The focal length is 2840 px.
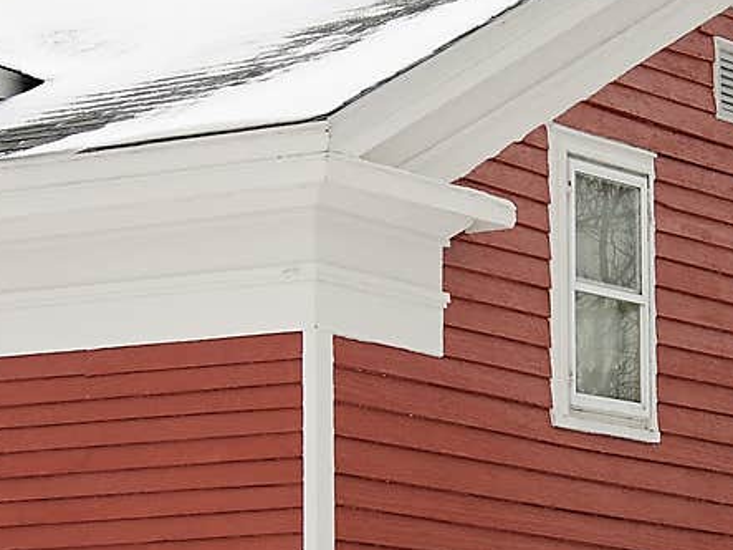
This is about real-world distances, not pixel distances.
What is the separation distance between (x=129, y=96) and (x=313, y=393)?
2382 millimetres

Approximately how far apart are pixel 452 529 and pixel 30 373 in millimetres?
2313

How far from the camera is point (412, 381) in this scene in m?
14.5

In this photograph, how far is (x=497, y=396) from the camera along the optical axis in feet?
49.5

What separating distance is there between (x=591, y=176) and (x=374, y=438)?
274 cm

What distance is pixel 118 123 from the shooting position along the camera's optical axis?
14516 millimetres

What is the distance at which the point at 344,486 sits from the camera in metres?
13.8

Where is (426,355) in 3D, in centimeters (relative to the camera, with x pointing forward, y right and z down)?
(1460, 31, 41)

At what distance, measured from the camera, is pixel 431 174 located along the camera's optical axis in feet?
48.8

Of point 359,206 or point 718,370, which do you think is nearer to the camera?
point 359,206

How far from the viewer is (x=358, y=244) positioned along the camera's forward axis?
14.2 meters

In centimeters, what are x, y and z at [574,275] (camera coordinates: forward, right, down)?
(1584, 116, 0)

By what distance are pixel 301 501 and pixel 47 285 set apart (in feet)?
6.32

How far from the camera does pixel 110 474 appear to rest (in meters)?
14.3

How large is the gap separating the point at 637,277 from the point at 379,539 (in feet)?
9.82

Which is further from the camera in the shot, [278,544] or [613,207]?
[613,207]

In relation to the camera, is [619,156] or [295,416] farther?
[619,156]

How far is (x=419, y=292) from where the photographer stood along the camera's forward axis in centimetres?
1461

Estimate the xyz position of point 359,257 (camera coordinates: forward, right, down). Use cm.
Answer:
(1422, -3, -9)

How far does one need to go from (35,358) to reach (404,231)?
6.62 feet

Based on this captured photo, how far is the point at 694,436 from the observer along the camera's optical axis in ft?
54.0
